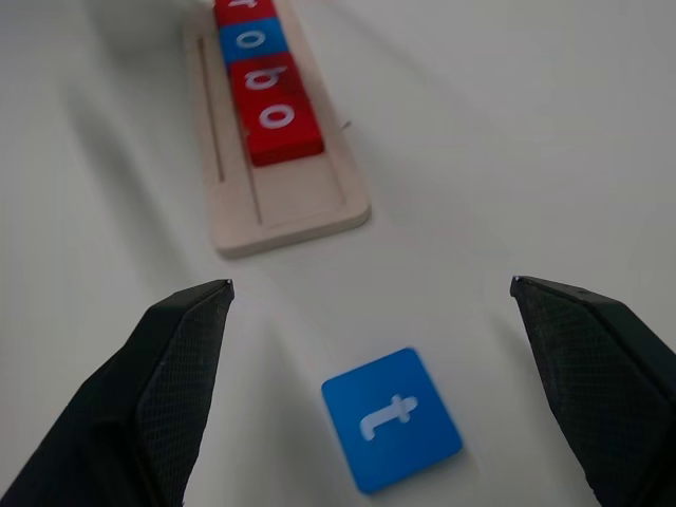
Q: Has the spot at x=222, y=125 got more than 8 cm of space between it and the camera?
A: Yes.
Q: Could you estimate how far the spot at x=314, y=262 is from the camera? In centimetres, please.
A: 16.2 cm.
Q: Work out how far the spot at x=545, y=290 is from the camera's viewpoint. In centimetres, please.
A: 9.1 cm.
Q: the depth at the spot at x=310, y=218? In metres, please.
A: 0.167 m.
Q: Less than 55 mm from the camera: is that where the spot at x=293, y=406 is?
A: No.
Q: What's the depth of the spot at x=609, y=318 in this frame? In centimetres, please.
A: 7.1 cm.
